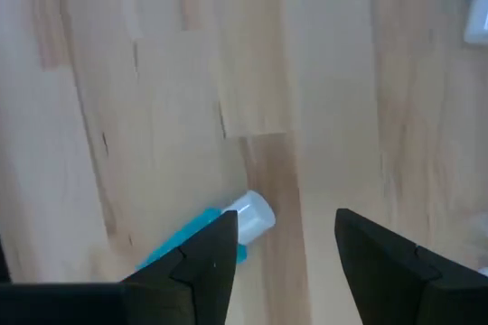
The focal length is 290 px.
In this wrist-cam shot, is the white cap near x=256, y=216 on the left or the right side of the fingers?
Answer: Left.
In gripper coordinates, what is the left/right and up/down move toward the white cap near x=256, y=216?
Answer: Left: 0.014m, down: 0.025m.
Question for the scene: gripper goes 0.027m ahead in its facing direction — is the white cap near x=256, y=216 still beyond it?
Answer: Yes.
